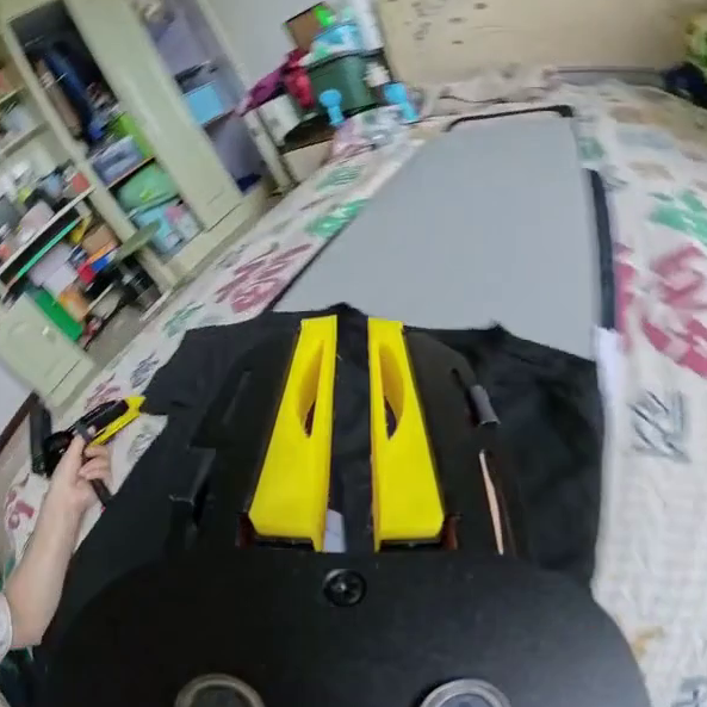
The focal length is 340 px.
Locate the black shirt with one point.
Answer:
(540, 427)

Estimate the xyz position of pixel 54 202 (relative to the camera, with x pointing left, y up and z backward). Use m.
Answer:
(2.828, 1.379, -2.199)

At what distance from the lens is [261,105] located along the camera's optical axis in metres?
2.282

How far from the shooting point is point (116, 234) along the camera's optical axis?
2650mm

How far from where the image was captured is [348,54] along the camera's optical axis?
1.836 metres

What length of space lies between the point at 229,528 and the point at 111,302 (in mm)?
4123

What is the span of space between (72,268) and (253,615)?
13.053ft

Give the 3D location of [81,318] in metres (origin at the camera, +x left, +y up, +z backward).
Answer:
(2.885, 0.323, -2.869)

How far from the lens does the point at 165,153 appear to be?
255.7 cm

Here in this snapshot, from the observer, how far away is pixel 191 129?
2.675 meters

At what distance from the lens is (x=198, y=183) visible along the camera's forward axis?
9.640 ft

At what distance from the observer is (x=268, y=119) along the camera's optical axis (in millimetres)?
2353

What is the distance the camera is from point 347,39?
1.815 m

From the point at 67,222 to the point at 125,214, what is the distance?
608 mm

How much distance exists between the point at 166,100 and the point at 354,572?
3821 millimetres
